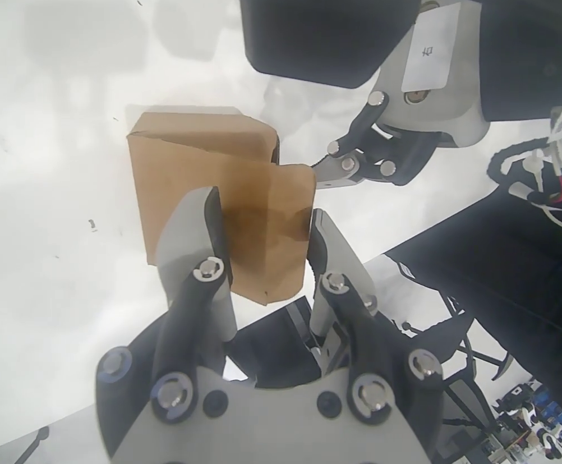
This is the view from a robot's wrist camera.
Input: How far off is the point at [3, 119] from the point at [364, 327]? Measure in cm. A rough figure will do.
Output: About 25 centimetres.
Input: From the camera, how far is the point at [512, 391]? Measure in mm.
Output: I'd estimate 4291 millimetres.
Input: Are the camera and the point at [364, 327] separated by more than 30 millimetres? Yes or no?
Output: yes
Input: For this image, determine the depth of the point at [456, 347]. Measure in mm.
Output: Its depth is about 1480 millimetres.
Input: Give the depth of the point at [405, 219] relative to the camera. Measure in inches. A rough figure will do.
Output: About 14 inches from the camera.
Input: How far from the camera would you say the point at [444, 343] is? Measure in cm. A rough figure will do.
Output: Estimated at 140 centimetres.
